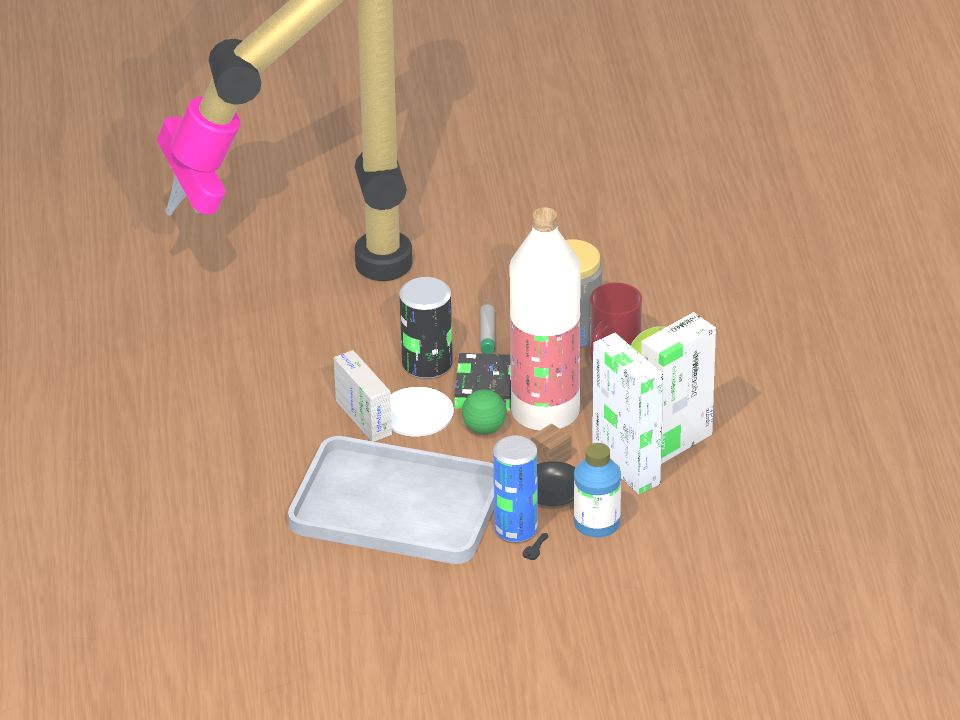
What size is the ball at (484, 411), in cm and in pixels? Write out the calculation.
Actual size ≈ 5.4 cm
Endpoints: (484, 390), (484, 433)
Size in pixels = 433 − 390 = 43 px
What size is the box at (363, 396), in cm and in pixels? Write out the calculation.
Actual size ≈ 11.3 cm
Endpoints: (334, 363), (391, 428)
Size in pixels = √((391 − 334)² + (428 − 363)²) = 86 px
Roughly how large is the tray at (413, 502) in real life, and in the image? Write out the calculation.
Actual size ≈ 24.4 cm
Endpoints: (302, 482), (490, 516)
Size in pixels = √((490 − 302)² + (516 − 482)²) = 191 px
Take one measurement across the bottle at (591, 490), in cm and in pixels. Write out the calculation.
Actual size ≈ 5.6 cm
Endpoints: (574, 490), (620, 490)
Size in pixels = 620 − 574 = 46 px
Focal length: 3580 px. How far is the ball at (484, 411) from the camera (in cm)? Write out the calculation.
Depth = focal length × actual size / size in pixels = 3580 × 5.4 / 43 = 449.6 cm
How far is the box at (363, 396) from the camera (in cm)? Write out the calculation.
Depth = focal length × actual size / size in pixels = 3580 × 11.3 / 86 = 470.4 cm
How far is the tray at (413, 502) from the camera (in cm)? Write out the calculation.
Depth = focal length × actual size / size in pixels = 3580 × 24.4 / 191 = 457.3 cm
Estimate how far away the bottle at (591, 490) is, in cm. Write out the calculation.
Depth = focal length × actual size / size in pixels = 3580 × 5.6 / 46 = 435.8 cm
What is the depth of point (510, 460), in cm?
431.1
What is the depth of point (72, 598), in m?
4.33
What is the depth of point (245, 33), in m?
5.26
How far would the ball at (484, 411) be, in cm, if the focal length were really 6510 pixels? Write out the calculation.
Depth = focal length × actual size / size in pixels = 6510 × 5.4 / 43 = 817.5 cm
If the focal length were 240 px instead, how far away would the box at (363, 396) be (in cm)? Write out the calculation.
Depth = focal length × actual size / size in pixels = 240 × 11.3 / 86 = 31.5 cm
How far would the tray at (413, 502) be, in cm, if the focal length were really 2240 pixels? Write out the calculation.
Depth = focal length × actual size / size in pixels = 2240 × 24.4 / 191 = 286.2 cm
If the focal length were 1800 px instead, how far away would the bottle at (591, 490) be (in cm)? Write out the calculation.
Depth = focal length × actual size / size in pixels = 1800 × 5.6 / 46 = 219.1 cm
